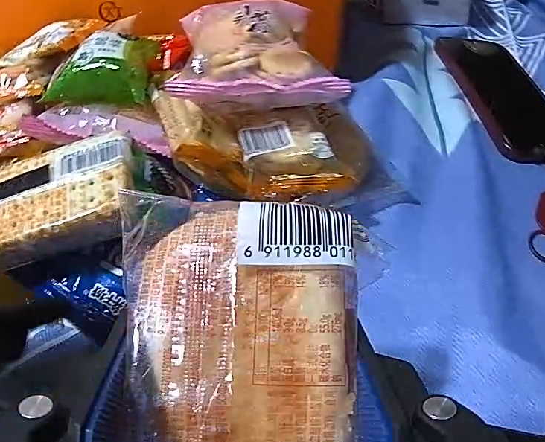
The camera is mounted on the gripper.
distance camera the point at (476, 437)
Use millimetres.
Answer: About 66 mm from the camera.
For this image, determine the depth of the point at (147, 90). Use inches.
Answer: Roughly 9.6 in from the viewpoint.
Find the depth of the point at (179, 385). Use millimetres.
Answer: About 94 mm.
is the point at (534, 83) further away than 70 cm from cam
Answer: nope
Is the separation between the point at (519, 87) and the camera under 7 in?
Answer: nope
